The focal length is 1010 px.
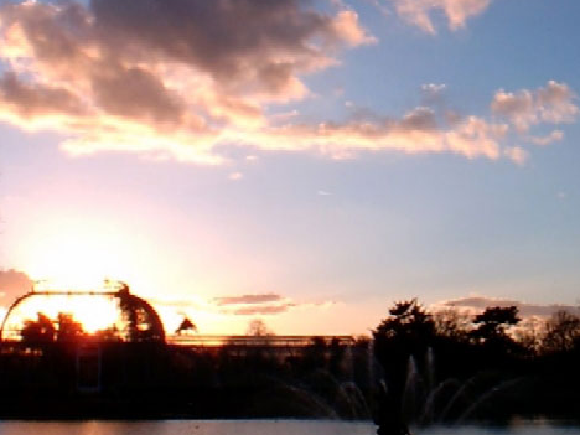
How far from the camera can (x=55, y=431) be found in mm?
45230

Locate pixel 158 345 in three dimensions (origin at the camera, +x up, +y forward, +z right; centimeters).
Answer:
(-1013, 7980, -1050)

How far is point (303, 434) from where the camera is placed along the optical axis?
41107 millimetres

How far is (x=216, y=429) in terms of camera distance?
46075 millimetres

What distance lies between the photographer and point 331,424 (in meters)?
49.7

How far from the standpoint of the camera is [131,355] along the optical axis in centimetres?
7772

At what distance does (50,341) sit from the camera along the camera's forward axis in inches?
2944

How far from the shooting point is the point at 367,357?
80.2 meters

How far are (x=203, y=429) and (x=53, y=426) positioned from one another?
28.2 feet

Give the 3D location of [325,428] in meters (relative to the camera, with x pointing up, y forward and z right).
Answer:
(-9.63, 46.44, 1.60)

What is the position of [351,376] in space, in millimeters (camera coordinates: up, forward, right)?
(-12165, 77940, 4676)

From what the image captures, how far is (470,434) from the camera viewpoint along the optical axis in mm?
39971

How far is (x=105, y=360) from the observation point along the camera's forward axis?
76.3m
